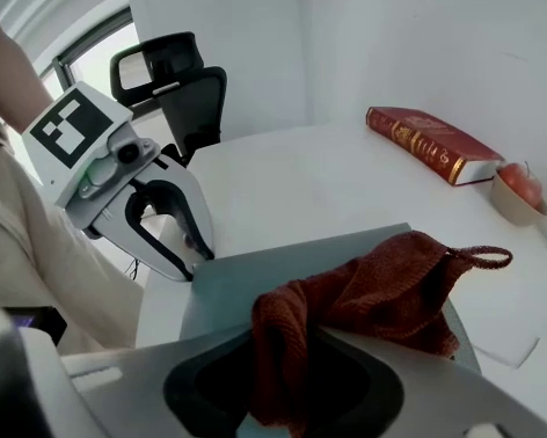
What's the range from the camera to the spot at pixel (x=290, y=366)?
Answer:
6.6cm.
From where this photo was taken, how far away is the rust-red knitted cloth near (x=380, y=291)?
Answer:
8.5cm.
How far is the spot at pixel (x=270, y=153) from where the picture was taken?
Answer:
33.4cm.
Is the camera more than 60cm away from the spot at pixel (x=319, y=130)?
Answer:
Nope.
